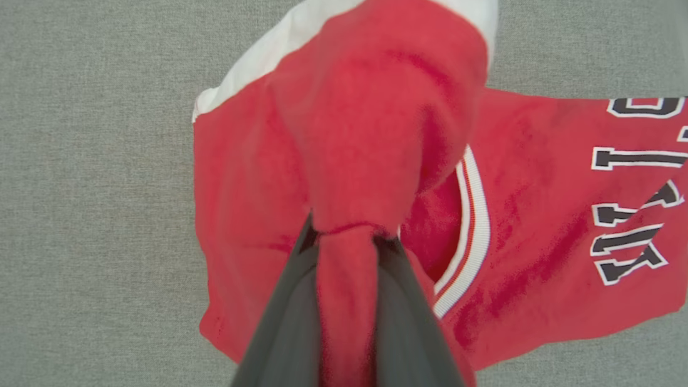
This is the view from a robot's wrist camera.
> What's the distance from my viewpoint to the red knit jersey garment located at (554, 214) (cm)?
19.6 cm
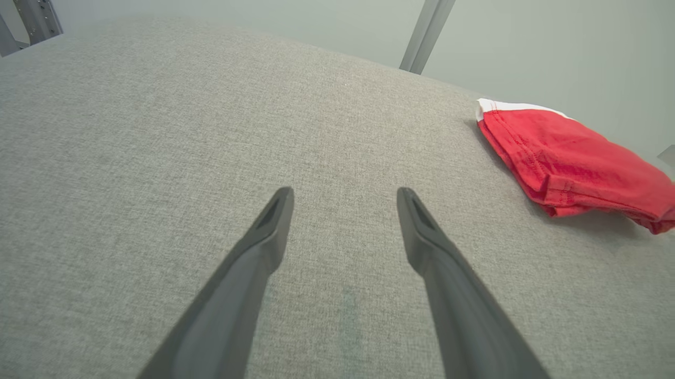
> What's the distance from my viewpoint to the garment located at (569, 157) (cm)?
21.8 cm
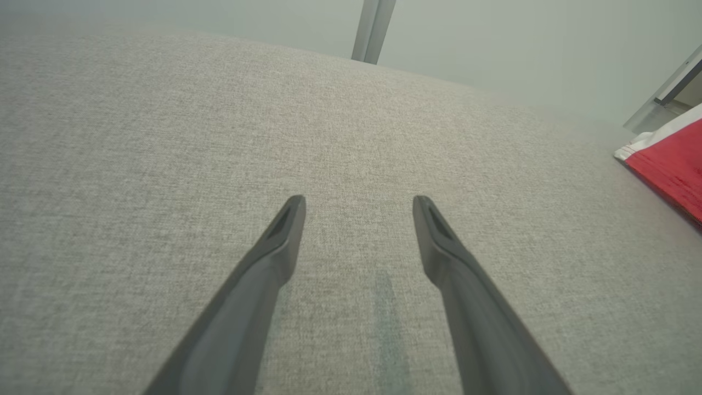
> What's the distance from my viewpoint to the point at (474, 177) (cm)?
20.2 cm
